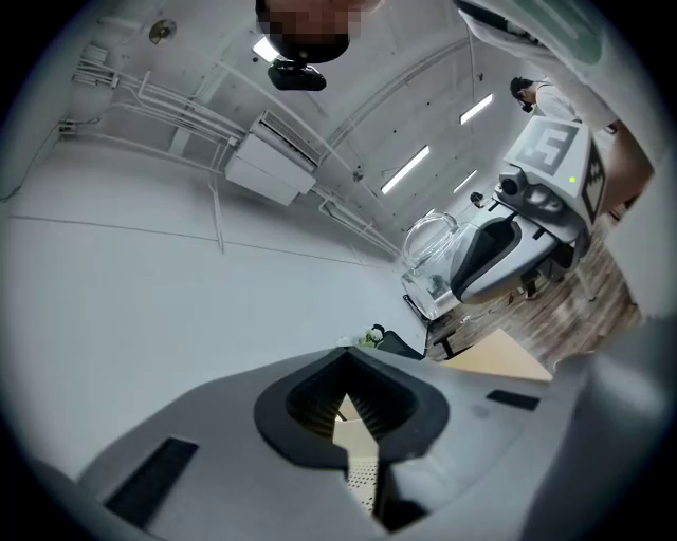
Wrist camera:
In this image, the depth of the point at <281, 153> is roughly 1423mm.
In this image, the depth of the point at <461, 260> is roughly 148mm.
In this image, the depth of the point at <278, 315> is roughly 1088mm.
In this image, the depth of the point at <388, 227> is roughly 5029mm.
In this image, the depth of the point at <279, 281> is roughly 1310mm.
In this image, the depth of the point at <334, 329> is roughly 1387mm.
